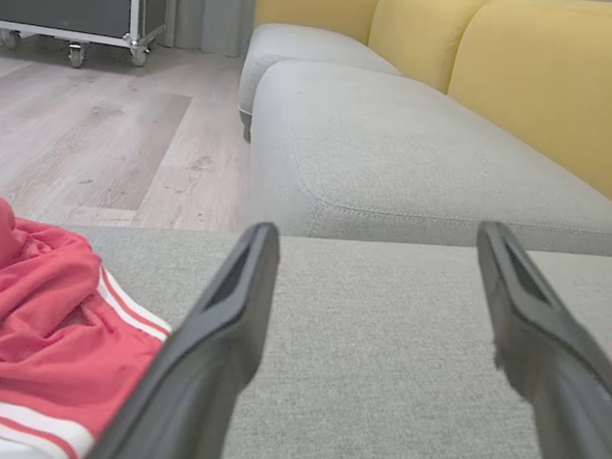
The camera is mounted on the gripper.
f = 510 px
The distance between the camera and point (574,429) comes out to 0.07 m.
The picture puts point (371,79) at a depth of 1.34 m.
The camera is separated from point (85,36) by 2.35 m.
The distance from the camera to point (242,29) is 3.39 m.
In camera coordinates, point (106,210) has a depth of 1.22 m.
From the look of it, point (237,14) is 3.35 m from the camera.
The camera is separated from point (453,183) by 0.70 m.
